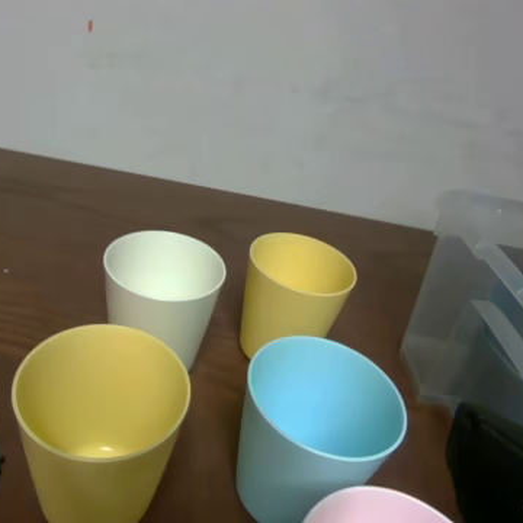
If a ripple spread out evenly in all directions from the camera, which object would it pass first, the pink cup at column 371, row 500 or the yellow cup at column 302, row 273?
the pink cup
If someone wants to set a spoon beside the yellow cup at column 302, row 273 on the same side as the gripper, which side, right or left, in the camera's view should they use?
left
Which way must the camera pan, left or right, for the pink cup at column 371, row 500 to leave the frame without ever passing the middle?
left
